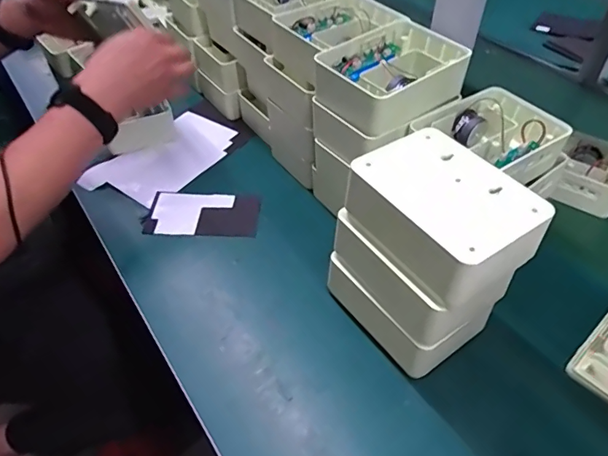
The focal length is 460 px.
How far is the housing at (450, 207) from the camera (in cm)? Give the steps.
Opposite edges: (376, 149), (515, 270)
Actual size ≈ 15.7 cm
Apparent size = √((515 − 376)² + (270 − 149)²) = 184 px
Depth = focal length × actual size ÷ apparent size = 460 × 15.7 ÷ 184 = 39.2 cm
